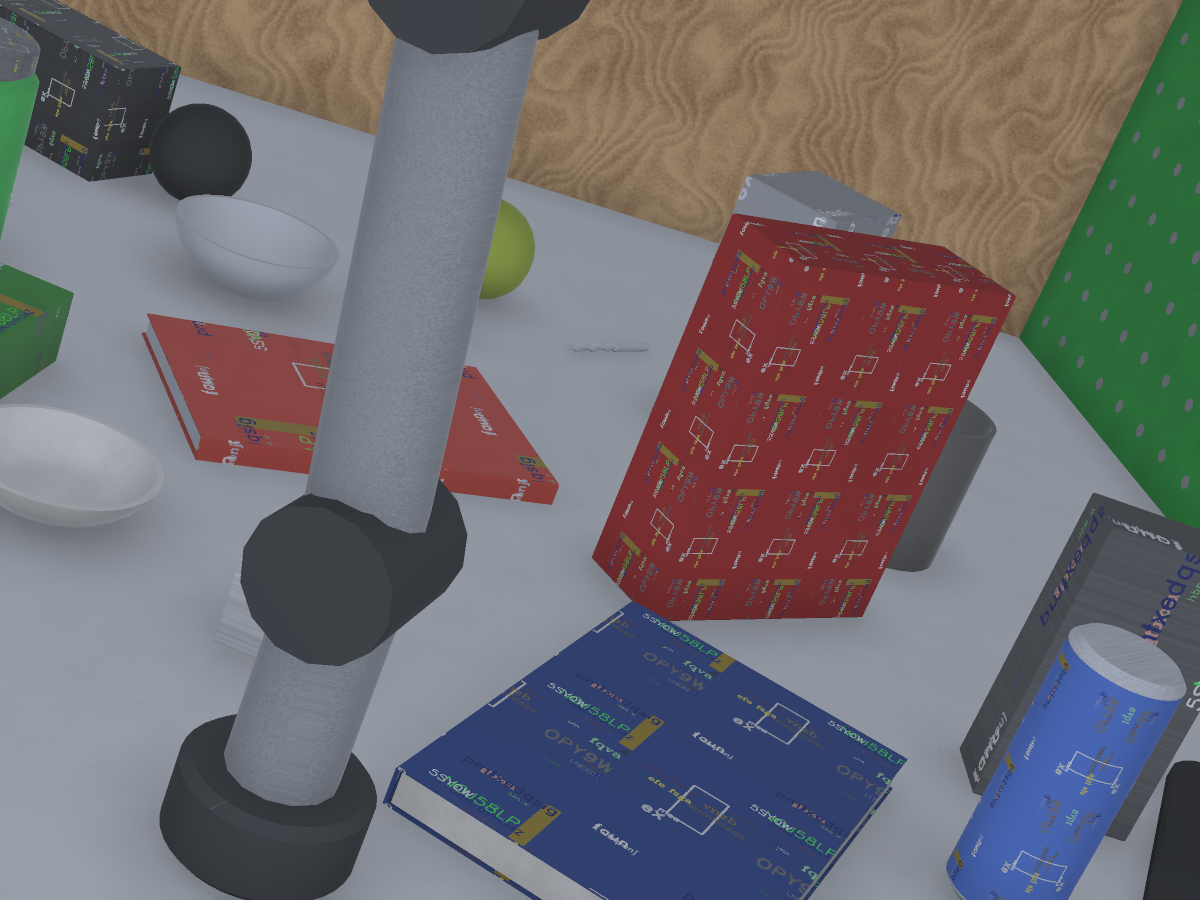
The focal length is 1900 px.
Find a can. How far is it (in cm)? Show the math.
Pixel: (1067, 767)
Edges: (1009, 746), (1120, 805)
Size in pixels = √((1120 − 1009)² + (805 − 746)²) = 126 px
True size ≈ 5.2 cm
Depth = focal length × true size / size in pixels = 1900 × 5.2 / 126 = 78.4 cm
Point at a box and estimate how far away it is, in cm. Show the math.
Pixel: (798, 423)
Edges: (724, 619), (881, 237)
Size in pixels = √((881 − 724)² + (619 − 237)²) = 413 px
True size ≈ 21.5 cm
Depth = focal length × true size / size in pixels = 1900 × 21.5 / 413 = 98.9 cm
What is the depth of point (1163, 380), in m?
1.47
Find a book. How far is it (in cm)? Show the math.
Pixel: (648, 776)
Edges: (494, 698), (817, 885)
Size in pixels = √((817 − 494)² + (885 − 698)²) = 373 px
True size ≈ 15.7 cm
Depth = focal length × true size / size in pixels = 1900 × 15.7 / 373 = 80.0 cm
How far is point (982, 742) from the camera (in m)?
0.94
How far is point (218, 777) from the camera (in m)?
0.67
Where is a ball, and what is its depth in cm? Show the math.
Pixel: (200, 152)
Edges: (149, 155), (250, 146)
Size in pixels = √((250 − 149)² + (155 − 146)²) = 101 px
True size ≈ 6.5 cm
Depth = focal length × true size / size in pixels = 1900 × 6.5 / 101 = 122.3 cm
